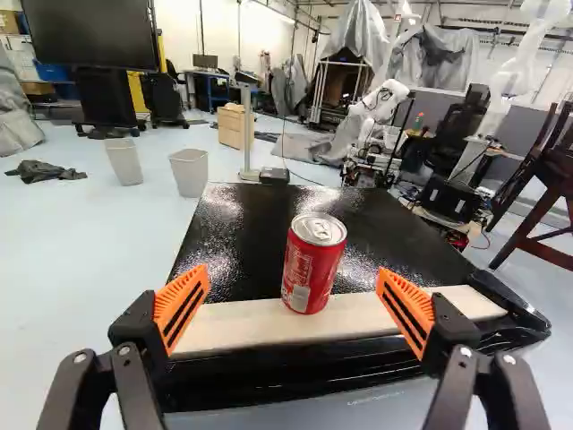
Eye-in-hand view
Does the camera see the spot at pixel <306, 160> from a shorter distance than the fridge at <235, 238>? no
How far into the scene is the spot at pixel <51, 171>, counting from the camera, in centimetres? 202.8 cm
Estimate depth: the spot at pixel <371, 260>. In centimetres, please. 33.8 cm
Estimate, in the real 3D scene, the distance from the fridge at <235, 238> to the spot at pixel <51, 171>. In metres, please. 2.905 m
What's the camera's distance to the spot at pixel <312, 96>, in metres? 5.532 m
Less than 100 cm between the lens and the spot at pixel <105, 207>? no
